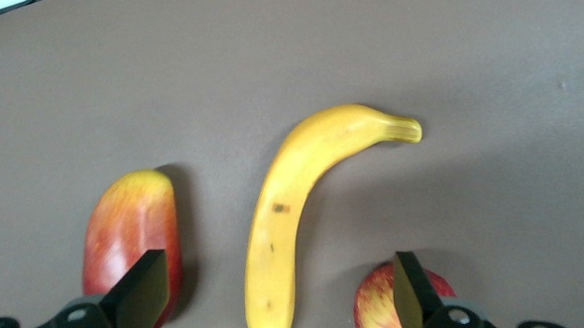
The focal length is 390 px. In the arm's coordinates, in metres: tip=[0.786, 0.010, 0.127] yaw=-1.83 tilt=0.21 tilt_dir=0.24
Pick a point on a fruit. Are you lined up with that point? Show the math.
Fruit: pixel (133, 220)
Spot straight below the gripper: (308, 224)
Offset right in the picture ≈ -0.112 m
Offset up in the picture ≈ 0.011 m
Picture right, in the arm's axes = (cos(yaw), sin(yaw)) = (cos(-1.83), sin(-1.83)) = (-0.256, -0.967)
Picture up, in the arm's axes = (-sin(yaw), cos(yaw)) = (0.967, -0.256)
Move = offset right * picture right + offset up * picture up = -0.112 * (-0.256, -0.967) + 0.011 * (0.967, -0.256) = (0.039, 0.105) m
New position = tip + move = (0.786, 0.010) + (0.039, 0.105) = (0.825, 0.115) m
Length of the move = sqrt(0.039^2 + 0.105^2) = 0.112 m
Lined up (within 0.02 m)? 0.112 >= 0.02, so no
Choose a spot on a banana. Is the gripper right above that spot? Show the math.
Banana: pixel (337, 132)
Spot straight below the gripper: (308, 224)
Offset right in the picture ≈ 0.025 m
Offset up in the picture ≈ 0.066 m
Picture right, in the arm's axes = (cos(yaw), sin(yaw)) = (cos(-1.83), sin(-1.83)) = (-0.256, -0.967)
Picture up, in the arm's axes = (-sin(yaw), cos(yaw)) = (0.967, -0.256)
Move = offset right * picture right + offset up * picture up = 0.025 * (-0.256, -0.967) + 0.066 * (0.967, -0.256) = (0.057, -0.041) m
New position = tip + move = (0.786, 0.010) + (0.057, -0.041) = (0.843, -0.031) m
Length of the move = sqrt(0.057^2 + (-0.041)^2) = 0.070 m
Lined up (within 0.02 m)? 0.070 >= 0.02, so no
